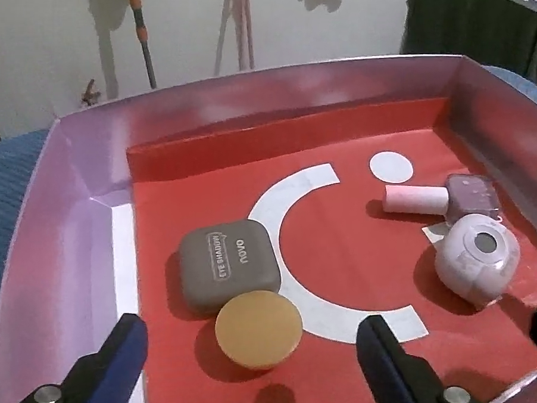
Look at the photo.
The tan round puff: how wide? In meters, please. Leave out the unit.
Answer: 0.037
From the camera, how far is the tan round puff? In meters, please. Leave out the unit.
Answer: 0.153
Who's closer to the camera, the cluttered dark table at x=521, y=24 or the pink rounded compact?
Answer: pink rounded compact
Looking at this photo, is the shallow pink tray or the purple nail-polish bottle farther from where the picture was taken?
Answer: purple nail-polish bottle
